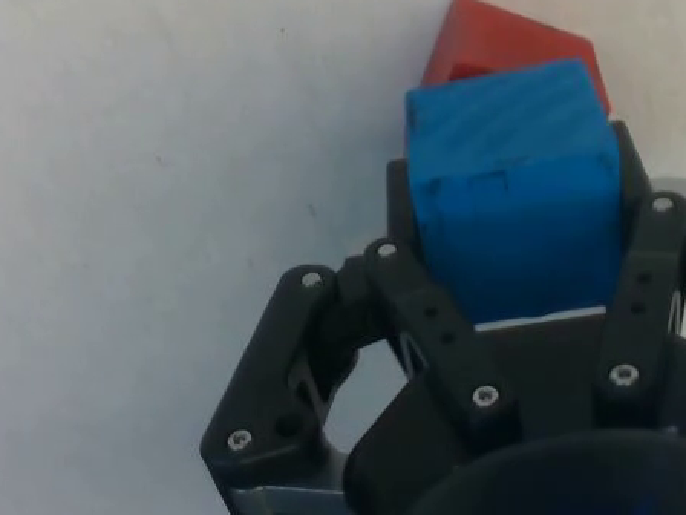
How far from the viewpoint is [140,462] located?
454 millimetres

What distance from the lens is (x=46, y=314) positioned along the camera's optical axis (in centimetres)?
40.2

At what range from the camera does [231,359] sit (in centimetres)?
40.9

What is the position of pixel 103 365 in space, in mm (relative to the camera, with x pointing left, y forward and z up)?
(105, 417, -48)

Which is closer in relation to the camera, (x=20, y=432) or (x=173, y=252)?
(x=173, y=252)

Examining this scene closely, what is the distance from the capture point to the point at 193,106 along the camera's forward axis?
338 mm

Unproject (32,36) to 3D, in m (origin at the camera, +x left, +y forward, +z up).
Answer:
(0.104, 0.328, 0.074)

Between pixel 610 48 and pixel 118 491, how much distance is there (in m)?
0.316

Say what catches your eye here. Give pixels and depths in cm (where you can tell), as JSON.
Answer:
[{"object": "blue cube", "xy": [516, 192]}, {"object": "red cube", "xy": [498, 43], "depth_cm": 28.5}]

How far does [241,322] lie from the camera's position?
0.396 m

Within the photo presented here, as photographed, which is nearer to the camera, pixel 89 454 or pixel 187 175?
pixel 187 175

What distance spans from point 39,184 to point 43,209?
0.036 ft

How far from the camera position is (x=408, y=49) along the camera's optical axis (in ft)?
1.042

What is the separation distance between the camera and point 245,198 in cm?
35.8

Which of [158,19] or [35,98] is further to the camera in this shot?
[35,98]

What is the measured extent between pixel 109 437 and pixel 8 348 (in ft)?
0.211

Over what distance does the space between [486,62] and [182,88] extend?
115 mm

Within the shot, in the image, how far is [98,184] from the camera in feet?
1.184
